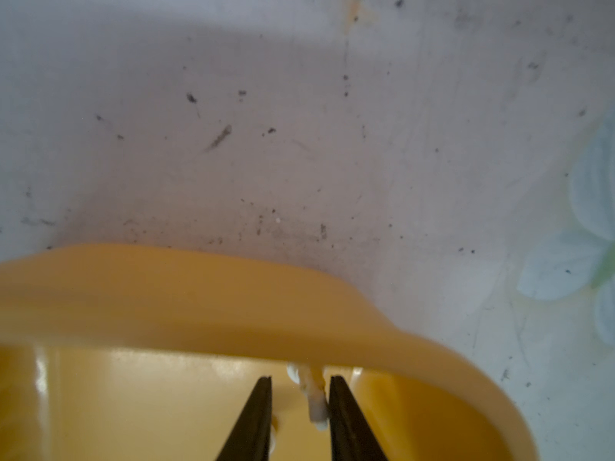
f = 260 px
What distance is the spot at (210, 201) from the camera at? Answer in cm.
9.4 centimeters.
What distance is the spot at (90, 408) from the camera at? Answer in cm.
9.9 centimeters.
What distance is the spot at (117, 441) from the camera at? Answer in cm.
10.4 centimeters.
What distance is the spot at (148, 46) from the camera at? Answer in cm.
8.2 centimeters.
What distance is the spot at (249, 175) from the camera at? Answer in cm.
9.5 centimeters.
